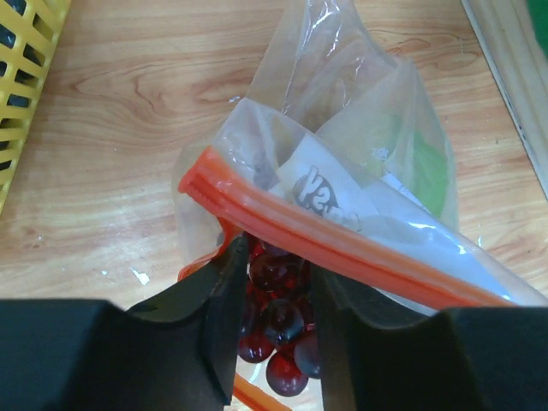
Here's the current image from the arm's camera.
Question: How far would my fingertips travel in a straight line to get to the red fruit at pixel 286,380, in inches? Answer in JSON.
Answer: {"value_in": 2.1}

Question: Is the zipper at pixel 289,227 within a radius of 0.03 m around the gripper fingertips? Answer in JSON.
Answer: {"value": false}

